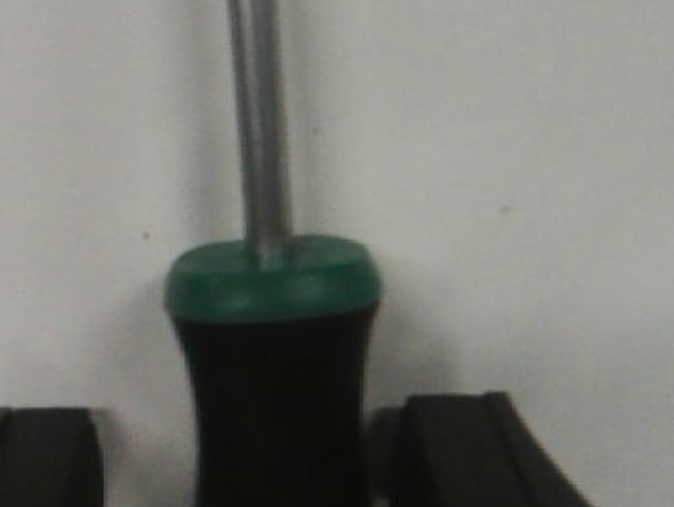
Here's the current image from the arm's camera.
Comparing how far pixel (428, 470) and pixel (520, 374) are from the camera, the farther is pixel (520, 374).
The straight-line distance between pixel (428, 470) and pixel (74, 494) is 1.5 inches.
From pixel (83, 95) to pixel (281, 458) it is 2.1 inches.
